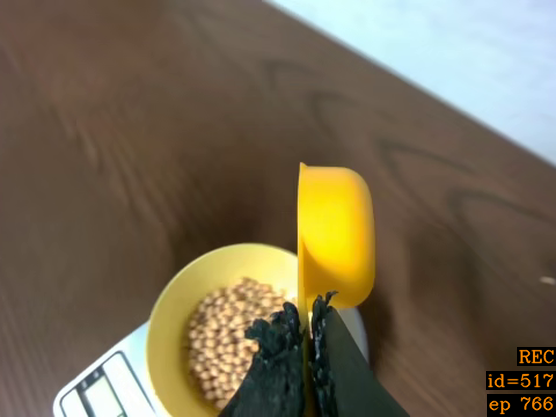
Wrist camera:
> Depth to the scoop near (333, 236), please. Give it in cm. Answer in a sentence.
The scoop near (333, 236) sits 13.5 cm from the camera.
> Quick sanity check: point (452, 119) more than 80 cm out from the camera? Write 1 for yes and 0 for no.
0
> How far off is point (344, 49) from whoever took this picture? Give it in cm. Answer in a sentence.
Looking through the camera, point (344, 49) is about 50.6 cm away.
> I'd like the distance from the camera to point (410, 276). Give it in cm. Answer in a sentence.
Along the camera's viewing axis, point (410, 276) is 32.6 cm out.
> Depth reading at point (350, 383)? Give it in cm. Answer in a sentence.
Seen from the camera, point (350, 383) lies at a depth of 6.2 cm.
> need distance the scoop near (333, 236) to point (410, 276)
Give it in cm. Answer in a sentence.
The straight-line distance between the scoop near (333, 236) and point (410, 276) is 22.0 cm.
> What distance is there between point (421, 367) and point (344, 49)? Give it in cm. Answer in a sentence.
The distance of point (421, 367) from point (344, 49) is about 40.6 cm.
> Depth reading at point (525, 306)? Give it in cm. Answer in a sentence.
Seen from the camera, point (525, 306) lies at a depth of 30.3 cm.
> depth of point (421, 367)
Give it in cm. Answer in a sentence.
Point (421, 367) has a depth from the camera of 28.6 cm.
